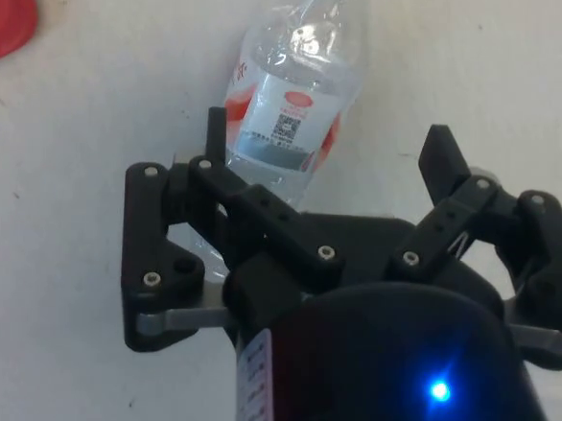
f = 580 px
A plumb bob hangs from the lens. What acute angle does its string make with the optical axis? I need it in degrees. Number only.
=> 40
